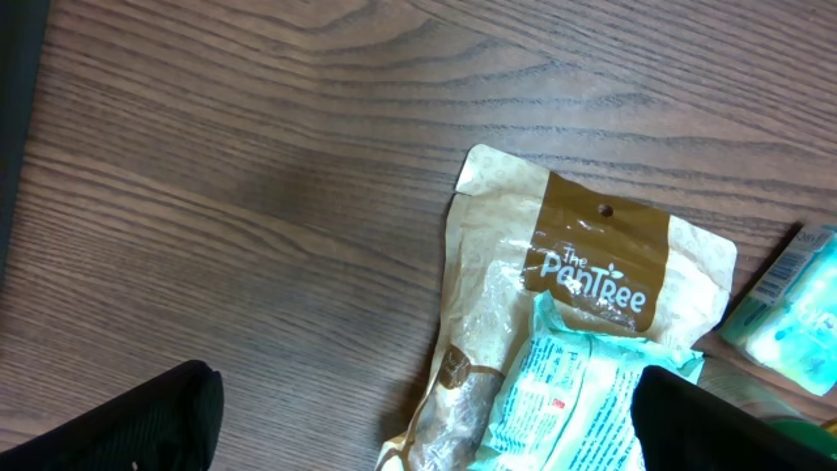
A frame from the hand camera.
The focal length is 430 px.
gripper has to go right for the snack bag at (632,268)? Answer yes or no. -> Yes
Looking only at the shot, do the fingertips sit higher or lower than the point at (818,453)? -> Higher
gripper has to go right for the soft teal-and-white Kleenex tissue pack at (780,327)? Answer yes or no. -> Yes
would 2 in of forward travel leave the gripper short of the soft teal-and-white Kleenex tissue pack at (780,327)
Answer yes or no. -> Yes
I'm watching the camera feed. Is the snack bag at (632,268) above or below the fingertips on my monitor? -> Above
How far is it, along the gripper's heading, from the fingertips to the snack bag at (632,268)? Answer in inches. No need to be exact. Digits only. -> 4
